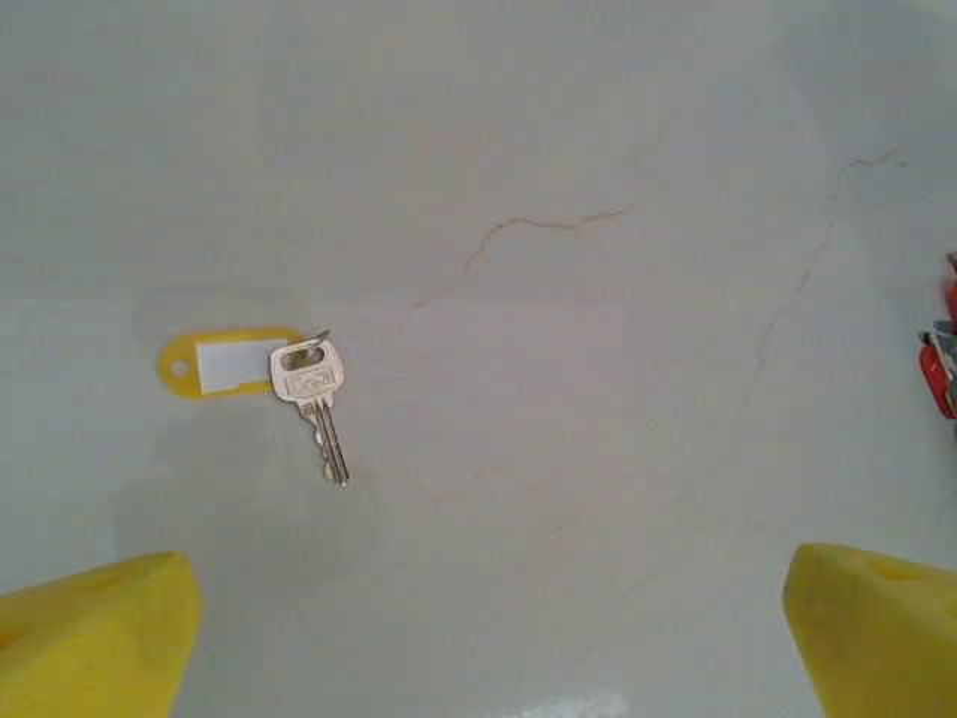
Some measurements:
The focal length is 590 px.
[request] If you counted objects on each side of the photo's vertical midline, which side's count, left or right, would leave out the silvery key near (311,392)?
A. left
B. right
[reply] B
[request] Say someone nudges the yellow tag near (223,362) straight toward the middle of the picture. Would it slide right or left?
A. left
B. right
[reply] B
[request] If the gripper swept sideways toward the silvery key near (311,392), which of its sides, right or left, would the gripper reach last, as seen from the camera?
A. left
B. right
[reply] A
